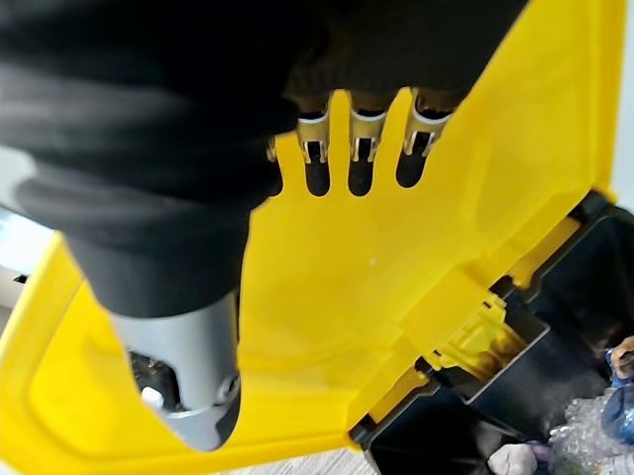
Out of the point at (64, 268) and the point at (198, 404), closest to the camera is the point at (198, 404).
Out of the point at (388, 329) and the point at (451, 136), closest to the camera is the point at (451, 136).
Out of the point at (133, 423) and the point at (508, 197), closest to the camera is the point at (133, 423).
